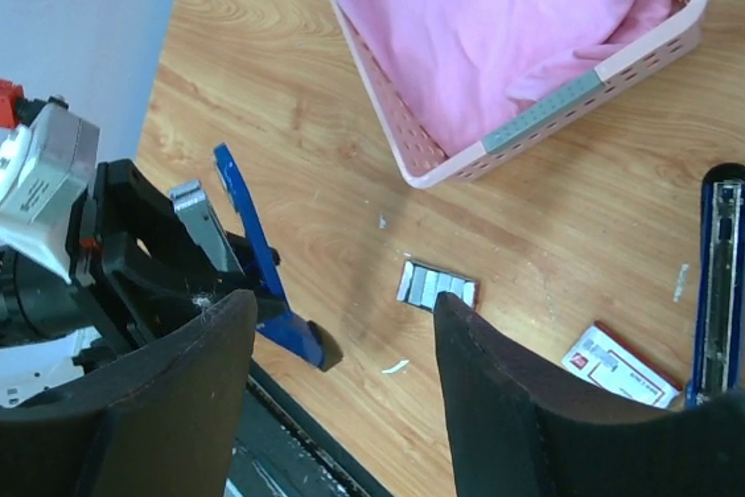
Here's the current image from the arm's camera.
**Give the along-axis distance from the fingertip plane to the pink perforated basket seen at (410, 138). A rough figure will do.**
~0.24 m

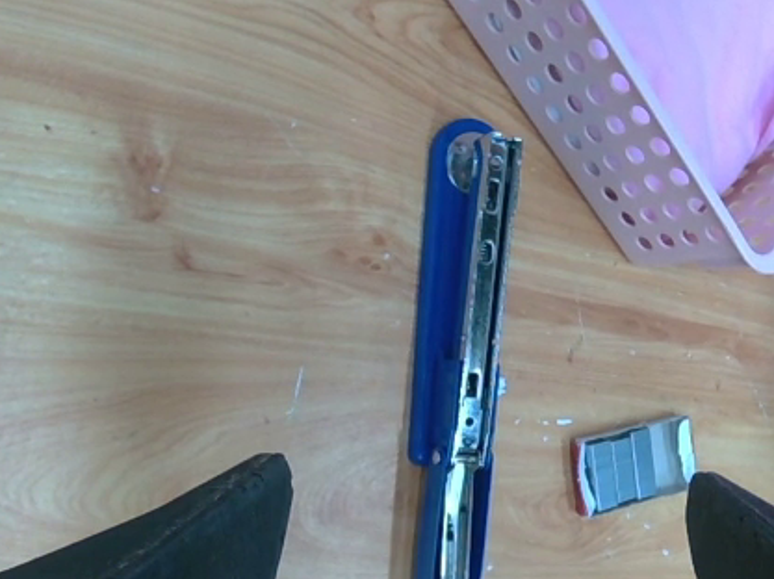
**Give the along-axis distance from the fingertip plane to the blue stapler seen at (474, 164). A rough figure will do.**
~0.19 m

